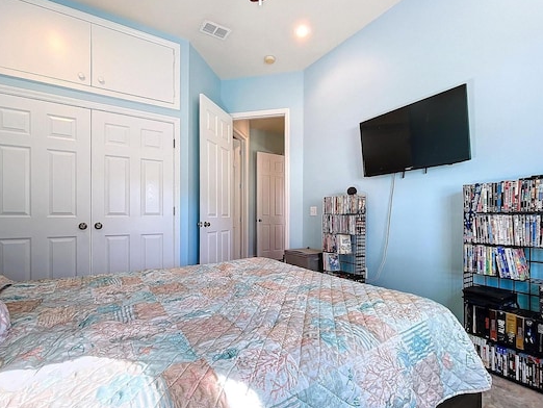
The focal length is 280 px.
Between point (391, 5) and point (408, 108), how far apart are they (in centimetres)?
102

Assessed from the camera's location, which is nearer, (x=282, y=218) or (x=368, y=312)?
(x=368, y=312)

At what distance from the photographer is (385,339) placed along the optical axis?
2.70ft

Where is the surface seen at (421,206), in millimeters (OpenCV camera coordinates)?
(1274, 28, 2395)

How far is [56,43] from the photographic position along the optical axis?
2.44 metres

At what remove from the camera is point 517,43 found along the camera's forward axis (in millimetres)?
1879

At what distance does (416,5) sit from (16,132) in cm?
348

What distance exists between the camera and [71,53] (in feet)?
8.20

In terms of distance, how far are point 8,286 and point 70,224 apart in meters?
1.32

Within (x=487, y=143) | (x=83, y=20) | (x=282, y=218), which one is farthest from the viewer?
(x=282, y=218)

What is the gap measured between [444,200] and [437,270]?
1.86ft

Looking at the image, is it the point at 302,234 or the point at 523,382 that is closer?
the point at 523,382

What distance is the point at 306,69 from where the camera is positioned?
364 cm

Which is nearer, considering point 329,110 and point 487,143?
point 487,143

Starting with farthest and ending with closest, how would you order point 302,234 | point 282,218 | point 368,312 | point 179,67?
point 282,218 > point 302,234 > point 179,67 > point 368,312

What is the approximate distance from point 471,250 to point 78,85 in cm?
338

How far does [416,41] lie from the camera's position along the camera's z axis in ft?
8.16

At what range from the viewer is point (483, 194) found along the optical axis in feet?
6.02

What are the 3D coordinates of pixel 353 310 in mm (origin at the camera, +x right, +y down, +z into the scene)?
(287, 377, 981)

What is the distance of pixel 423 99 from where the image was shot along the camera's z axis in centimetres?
234

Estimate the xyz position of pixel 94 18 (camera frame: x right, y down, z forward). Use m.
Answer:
(-1.59, -1.66, 2.60)

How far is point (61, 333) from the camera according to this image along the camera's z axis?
2.54 ft

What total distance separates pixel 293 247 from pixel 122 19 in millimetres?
3023
